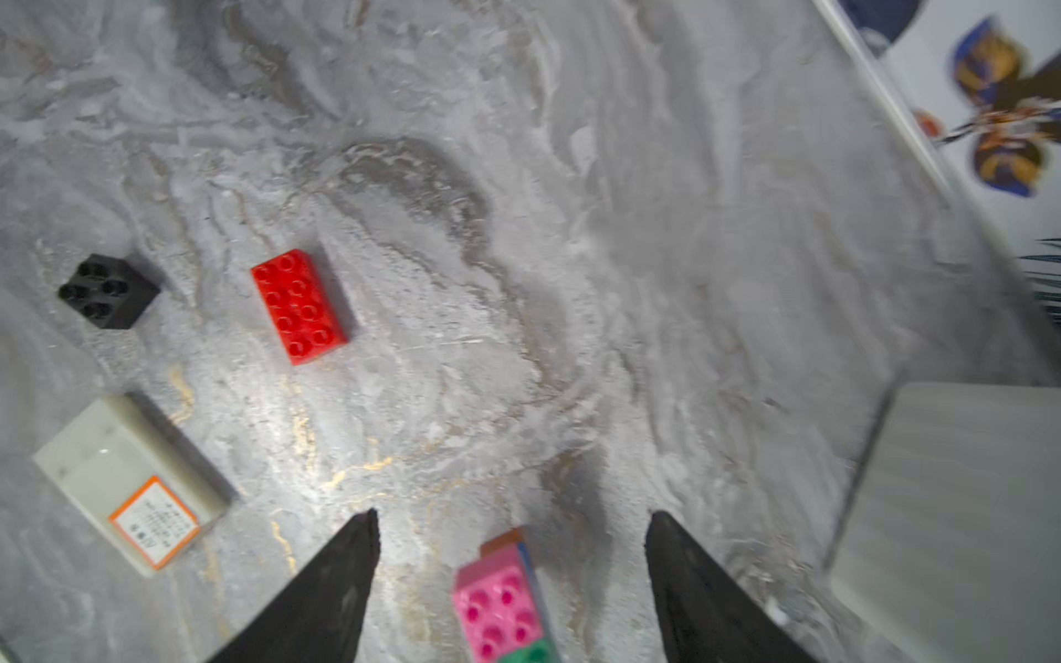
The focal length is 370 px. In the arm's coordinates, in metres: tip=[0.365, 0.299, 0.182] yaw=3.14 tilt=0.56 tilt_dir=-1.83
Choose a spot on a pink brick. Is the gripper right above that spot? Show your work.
Pink brick: pixel (499, 615)
Going straight down, the gripper lands at: (479, 419)
Gap right in the picture ≈ 0.004 m
Gap up in the picture ≈ -0.065 m
Picture right, in the arm's axes = (cos(yaw), sin(yaw)) = (cos(3.14), sin(3.14)) = (-1.000, 0.002)
Picture up, in the arm's axes = (-sin(yaw), cos(yaw)) = (-0.002, -1.000)
Move = gap right × picture right + gap up × picture up = 0.004 × (-1.000, 0.002) + (-0.065) × (-0.002, -1.000) = (-0.004, 0.065) m
Goal = tip + move = (0.365, 0.299) + (-0.004, 0.065) = (0.361, 0.364) m
Distance to move = √((-0.004)² + 0.065²) = 0.065 m
Lined up (within 0.02 m)? 0.065 ≥ 0.02, so no
